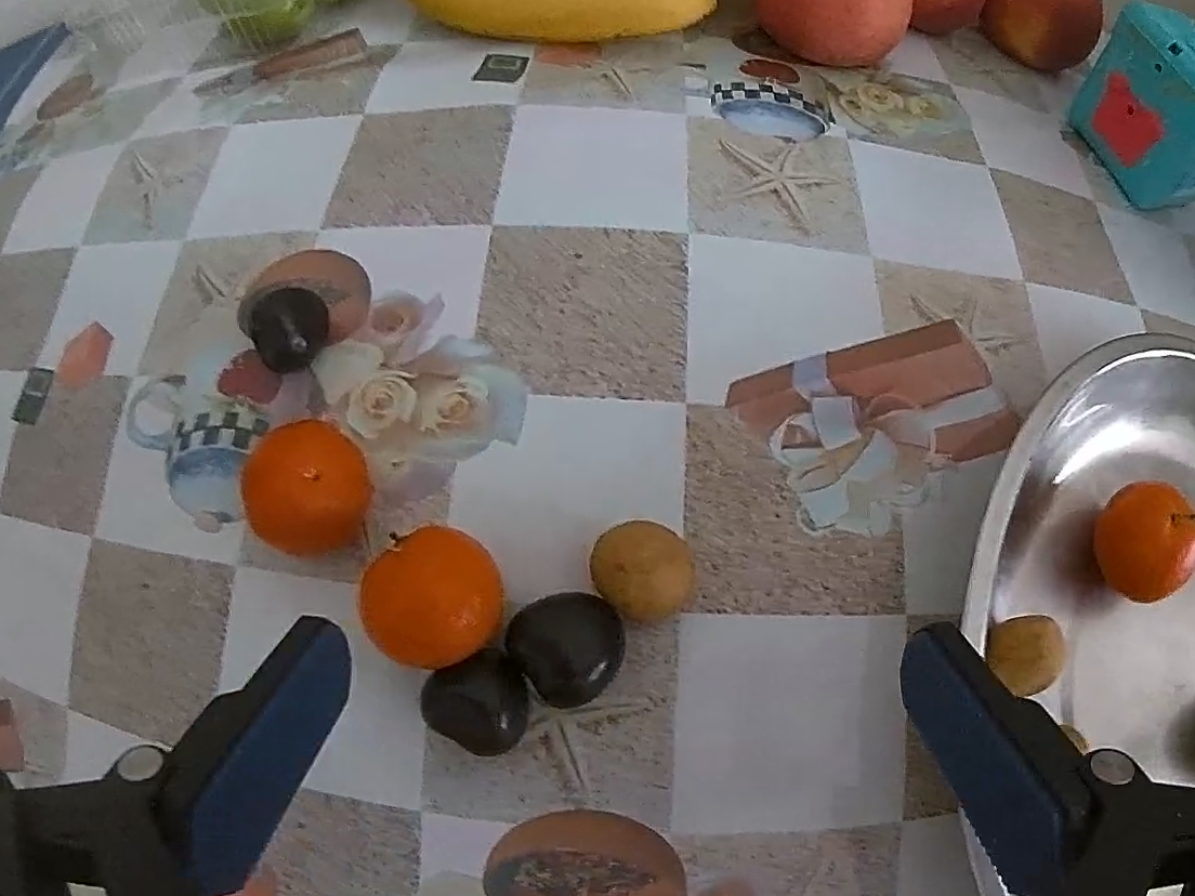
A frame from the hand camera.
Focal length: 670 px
**Turn the picture a quarter turn counterclockwise: would the small brown fruit located at (641, 566) be above or below the orange located at (431, 601)?**
above

**To guard the small brown fruit located at (641, 566) against a sideways collision with the orange located at (431, 601), on which side of the small brown fruit located at (641, 566) should a bumper go, left or right?**
left

**To put the teal container located at (1146, 102) at the image centre by turning the camera, should the camera turn left or right?**
right

**If a crop mistakenly cut the part of the teal container located at (1146, 102) out of the photo, which half was kept, left or right?**
left

